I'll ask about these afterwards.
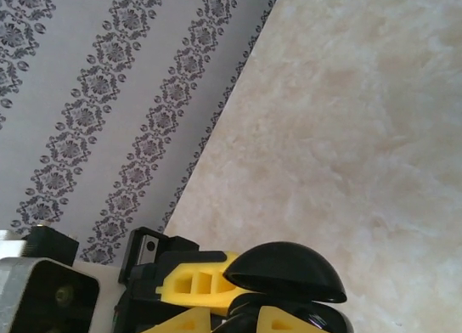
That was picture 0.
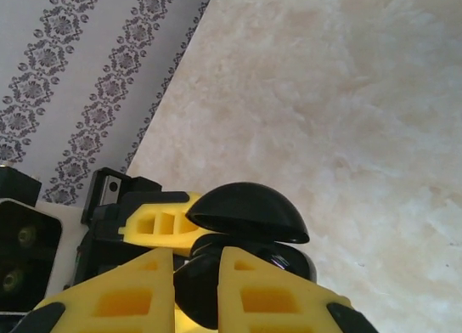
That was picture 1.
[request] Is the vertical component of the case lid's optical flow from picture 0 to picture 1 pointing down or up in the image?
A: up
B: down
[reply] A: up
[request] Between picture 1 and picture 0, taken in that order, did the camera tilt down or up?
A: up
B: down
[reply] A: up
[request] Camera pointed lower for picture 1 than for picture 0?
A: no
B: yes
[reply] B: yes
